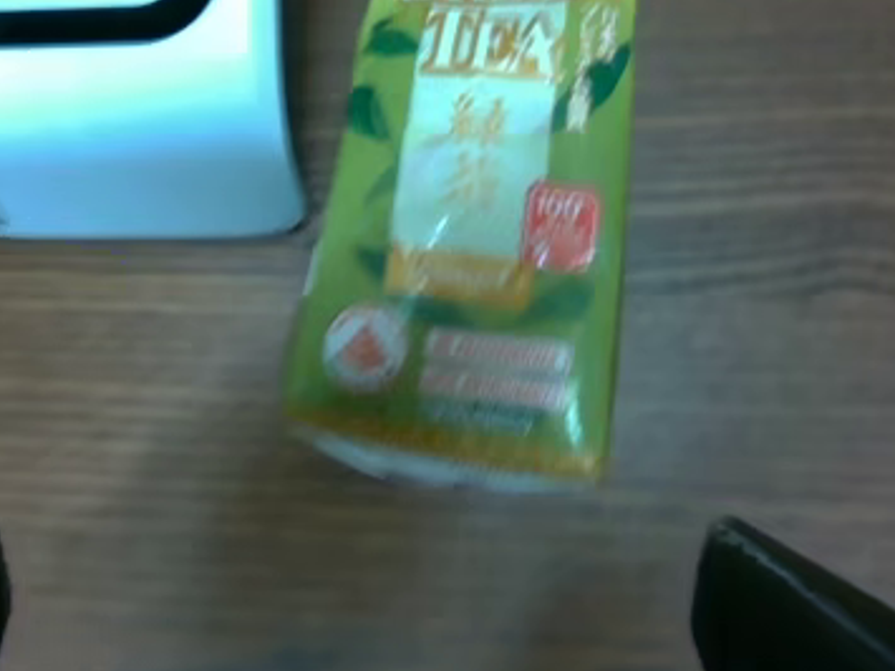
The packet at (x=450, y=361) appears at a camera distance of 14.1 centimeters.
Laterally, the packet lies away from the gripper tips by 1.8 centimeters right.
